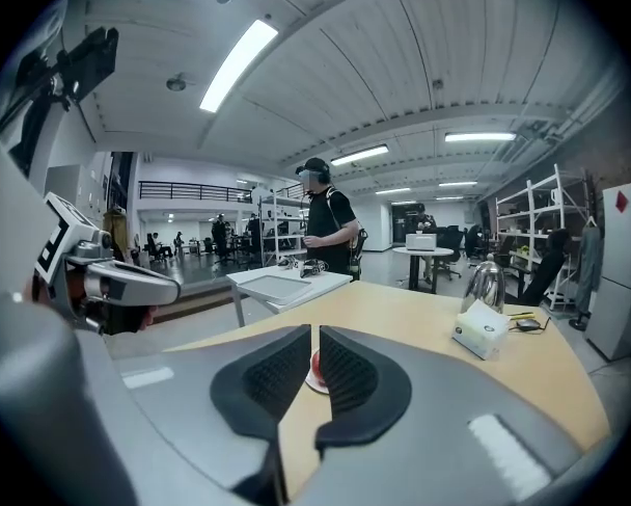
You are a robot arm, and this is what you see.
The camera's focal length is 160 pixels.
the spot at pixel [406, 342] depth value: 0.38 m
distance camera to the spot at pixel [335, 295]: 0.76 m
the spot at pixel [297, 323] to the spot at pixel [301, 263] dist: 0.75 m
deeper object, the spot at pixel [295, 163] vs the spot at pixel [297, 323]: the spot at pixel [295, 163]
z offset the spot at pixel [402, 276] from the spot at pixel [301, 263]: 1.97 m
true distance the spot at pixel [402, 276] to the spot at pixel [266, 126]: 3.95 m
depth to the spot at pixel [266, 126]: 2.08 m
